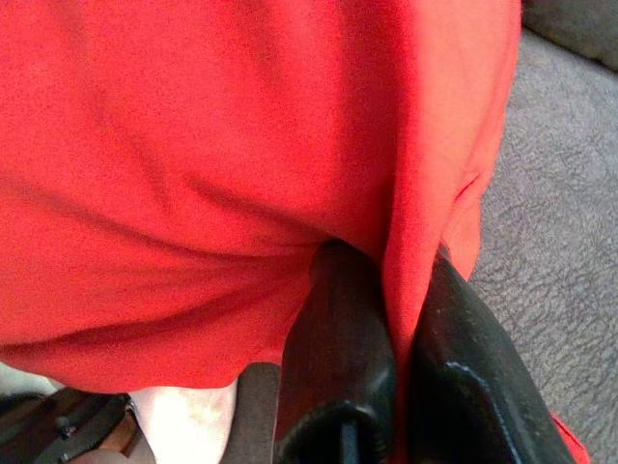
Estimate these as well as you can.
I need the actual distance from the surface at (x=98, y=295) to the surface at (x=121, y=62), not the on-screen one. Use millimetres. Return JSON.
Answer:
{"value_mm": 57}
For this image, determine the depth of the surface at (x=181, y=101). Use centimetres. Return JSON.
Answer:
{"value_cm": 7.0}
